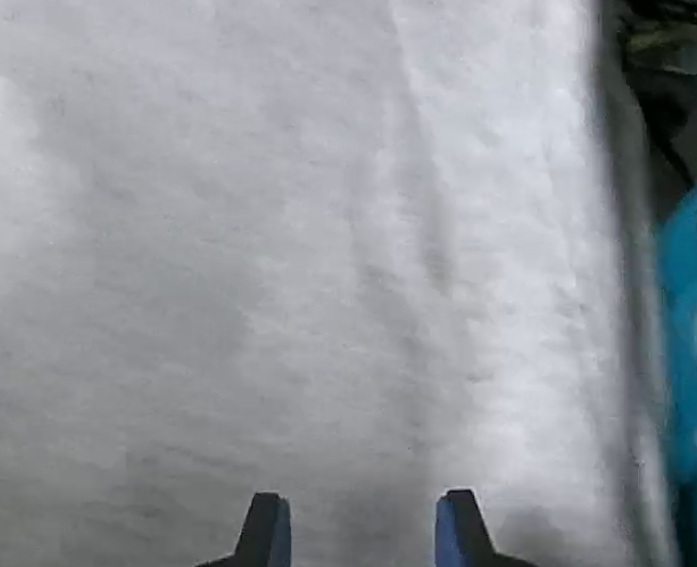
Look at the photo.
1. Who's closer to the camera, the spot at pixel [489, 113] or the spot at pixel [195, 5]?
1. the spot at pixel [195, 5] 2. the spot at pixel [489, 113]
2
2. Relative to the camera, is the spot at pixel [168, 23] nearer than the spot at pixel [198, 321]?
1. Yes 2. No
2
3. How long would a straight line from the spot at pixel [195, 5] to the spot at pixel [107, 493] be?
1. 4.7 cm 2. 16.3 cm 3. 8.8 cm 4. 2.5 cm
2
4. Roughly how far is the spot at pixel [168, 23] from the spot at pixel [198, 321] in the actual scene?
1. 1.6 cm 2. 6.0 cm 3. 11.6 cm 4. 3.1 cm
3
5. How far off is the spot at pixel [685, 339] from whoever took this picture?
1. 23.6 cm 2. 13.3 cm
2
